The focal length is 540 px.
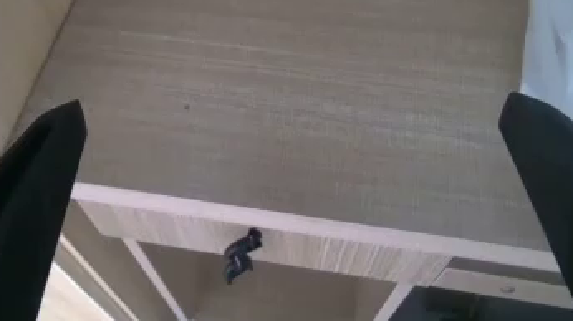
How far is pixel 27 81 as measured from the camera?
370mm

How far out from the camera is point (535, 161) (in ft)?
0.385

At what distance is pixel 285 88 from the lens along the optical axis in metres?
0.388

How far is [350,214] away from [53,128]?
0.256 meters

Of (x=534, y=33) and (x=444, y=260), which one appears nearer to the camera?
(x=534, y=33)

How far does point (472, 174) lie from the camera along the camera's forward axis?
361mm

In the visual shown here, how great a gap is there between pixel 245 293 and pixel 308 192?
0.599 metres

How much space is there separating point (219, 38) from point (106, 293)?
14.11 inches

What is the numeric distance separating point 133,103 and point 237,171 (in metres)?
0.093

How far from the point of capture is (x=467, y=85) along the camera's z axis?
39.6cm

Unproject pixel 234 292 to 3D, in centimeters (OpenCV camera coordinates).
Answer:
(-9.0, 22.2, 90.9)

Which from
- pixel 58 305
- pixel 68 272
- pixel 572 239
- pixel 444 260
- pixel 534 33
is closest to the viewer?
pixel 572 239

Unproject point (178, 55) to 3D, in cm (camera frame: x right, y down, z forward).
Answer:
(-8.3, -7.9, 39.9)

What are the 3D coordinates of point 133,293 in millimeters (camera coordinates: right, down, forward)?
(-199, 173, 686)

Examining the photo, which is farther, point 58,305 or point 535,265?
point 58,305

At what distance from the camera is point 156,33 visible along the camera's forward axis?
0.408m

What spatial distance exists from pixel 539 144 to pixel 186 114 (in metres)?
0.287

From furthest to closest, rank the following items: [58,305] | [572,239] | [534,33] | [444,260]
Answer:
[58,305] > [444,260] > [534,33] > [572,239]

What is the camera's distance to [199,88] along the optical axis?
1.263ft

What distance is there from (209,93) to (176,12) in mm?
85

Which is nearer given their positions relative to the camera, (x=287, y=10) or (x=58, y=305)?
(x=287, y=10)

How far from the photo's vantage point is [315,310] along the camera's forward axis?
90.1 centimetres

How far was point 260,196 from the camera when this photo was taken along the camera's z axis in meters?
0.347
